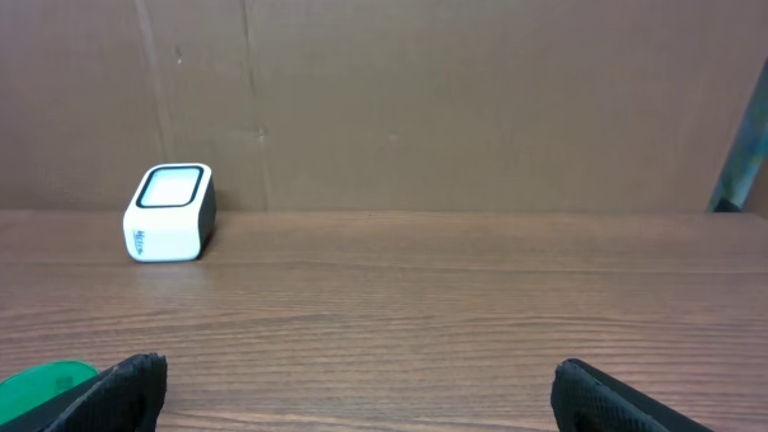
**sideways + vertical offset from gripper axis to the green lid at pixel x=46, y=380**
Move 17.4 cm to the left and 10.1 cm down.

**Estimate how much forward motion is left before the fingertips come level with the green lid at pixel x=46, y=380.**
9.8 cm.

